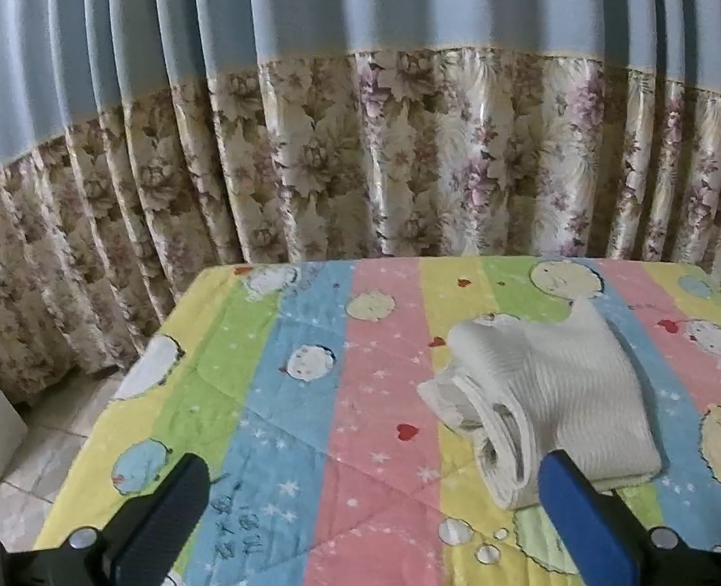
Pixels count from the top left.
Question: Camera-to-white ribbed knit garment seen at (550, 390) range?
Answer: 32.6 centimetres

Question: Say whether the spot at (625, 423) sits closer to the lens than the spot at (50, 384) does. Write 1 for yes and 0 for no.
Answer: 1

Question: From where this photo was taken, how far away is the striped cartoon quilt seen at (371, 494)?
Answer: 33.9 centimetres

